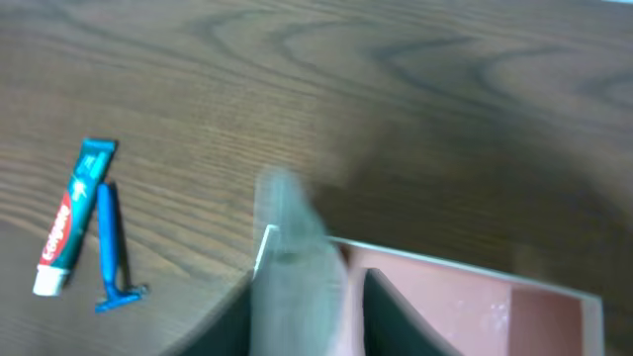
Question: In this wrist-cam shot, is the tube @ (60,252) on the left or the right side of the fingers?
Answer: Left.

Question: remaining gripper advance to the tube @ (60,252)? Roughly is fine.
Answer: About 15 cm.

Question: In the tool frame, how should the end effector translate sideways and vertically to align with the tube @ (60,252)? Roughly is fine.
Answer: Left 22 cm / down 11 cm.

